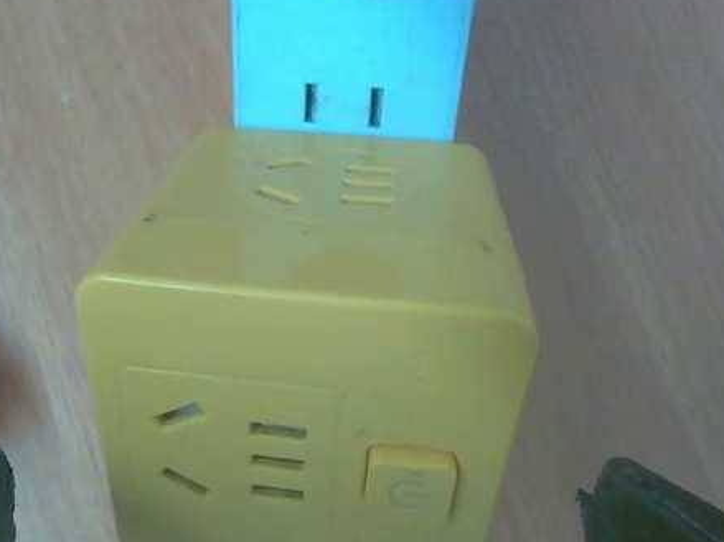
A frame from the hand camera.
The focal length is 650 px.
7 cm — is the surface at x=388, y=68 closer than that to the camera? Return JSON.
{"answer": false}
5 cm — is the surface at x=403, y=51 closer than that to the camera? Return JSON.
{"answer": false}
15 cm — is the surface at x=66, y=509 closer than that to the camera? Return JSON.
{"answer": false}
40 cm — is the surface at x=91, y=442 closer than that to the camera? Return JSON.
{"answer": true}
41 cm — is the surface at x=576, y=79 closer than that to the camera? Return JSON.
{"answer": true}
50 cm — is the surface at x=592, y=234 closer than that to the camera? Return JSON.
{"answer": true}
